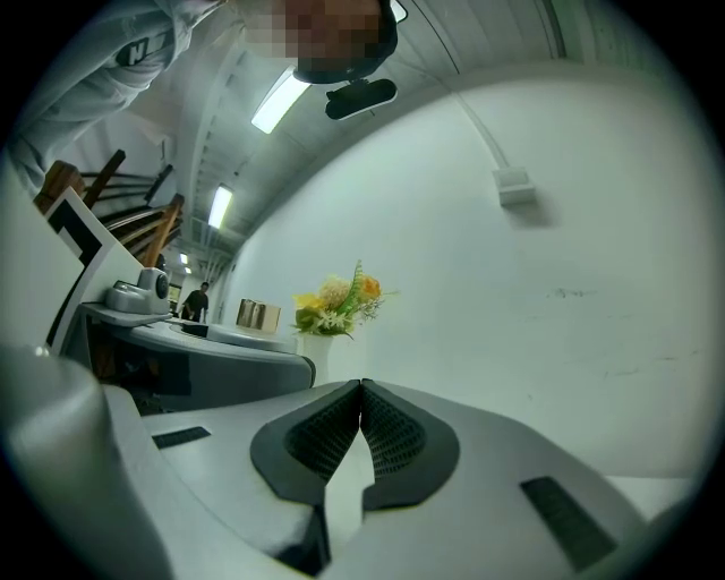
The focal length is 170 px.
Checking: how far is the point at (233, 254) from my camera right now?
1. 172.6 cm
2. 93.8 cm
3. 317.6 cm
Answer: 3.
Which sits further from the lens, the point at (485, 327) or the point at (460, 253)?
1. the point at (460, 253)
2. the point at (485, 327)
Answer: 1.
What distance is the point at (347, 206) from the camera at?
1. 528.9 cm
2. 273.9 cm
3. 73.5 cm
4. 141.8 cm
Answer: 3.
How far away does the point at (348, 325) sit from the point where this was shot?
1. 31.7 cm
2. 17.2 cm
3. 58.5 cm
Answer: 1.
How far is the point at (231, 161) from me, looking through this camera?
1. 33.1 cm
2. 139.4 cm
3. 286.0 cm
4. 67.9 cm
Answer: 2.
